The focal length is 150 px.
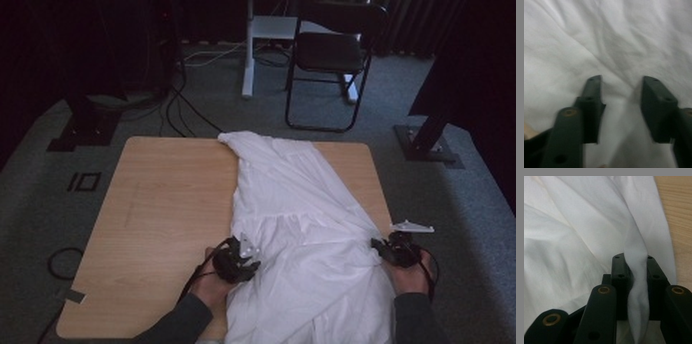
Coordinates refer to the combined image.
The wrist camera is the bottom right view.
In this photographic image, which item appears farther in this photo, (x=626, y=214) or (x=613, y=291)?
(x=626, y=214)

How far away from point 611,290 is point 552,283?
69mm

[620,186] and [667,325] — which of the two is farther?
[620,186]

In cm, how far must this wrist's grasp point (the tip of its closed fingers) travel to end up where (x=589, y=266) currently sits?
3.5

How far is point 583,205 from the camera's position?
0.163 m

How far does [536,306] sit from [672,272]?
11.0 cm

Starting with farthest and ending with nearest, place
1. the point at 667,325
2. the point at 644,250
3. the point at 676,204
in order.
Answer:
the point at 676,204
the point at 644,250
the point at 667,325

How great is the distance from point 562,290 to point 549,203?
10.6 centimetres

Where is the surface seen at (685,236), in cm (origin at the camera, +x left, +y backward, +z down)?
(-7.3, -13.9, -2.2)

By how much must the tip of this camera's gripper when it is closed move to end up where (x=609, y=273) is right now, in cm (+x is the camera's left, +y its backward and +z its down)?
(1.4, -1.3, 0.5)

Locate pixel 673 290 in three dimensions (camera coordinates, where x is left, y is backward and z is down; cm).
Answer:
(-3.2, -7.2, 1.5)

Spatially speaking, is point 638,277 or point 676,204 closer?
point 638,277

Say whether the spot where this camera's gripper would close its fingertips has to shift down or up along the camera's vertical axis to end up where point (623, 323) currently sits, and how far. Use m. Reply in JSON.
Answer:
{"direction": "down", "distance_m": 0.029}

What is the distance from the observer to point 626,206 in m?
0.160

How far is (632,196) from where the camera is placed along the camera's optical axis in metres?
0.164

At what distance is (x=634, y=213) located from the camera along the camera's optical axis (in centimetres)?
15.5

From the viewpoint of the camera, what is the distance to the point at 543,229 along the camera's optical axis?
16.2 centimetres

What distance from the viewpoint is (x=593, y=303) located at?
6.4cm

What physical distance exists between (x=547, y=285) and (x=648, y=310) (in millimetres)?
83

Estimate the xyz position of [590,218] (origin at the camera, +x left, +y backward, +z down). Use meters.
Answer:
(0.018, -0.155, -0.042)

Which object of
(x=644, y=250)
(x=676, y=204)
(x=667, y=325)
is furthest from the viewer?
(x=676, y=204)

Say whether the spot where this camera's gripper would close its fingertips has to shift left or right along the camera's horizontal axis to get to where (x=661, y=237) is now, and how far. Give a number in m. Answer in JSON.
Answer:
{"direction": "right", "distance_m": 0.033}

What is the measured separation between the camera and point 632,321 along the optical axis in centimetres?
8.1

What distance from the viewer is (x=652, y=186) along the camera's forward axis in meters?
0.165

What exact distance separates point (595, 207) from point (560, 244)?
0.053 m

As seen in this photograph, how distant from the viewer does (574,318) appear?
6.6 cm

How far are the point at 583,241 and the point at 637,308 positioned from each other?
88 millimetres
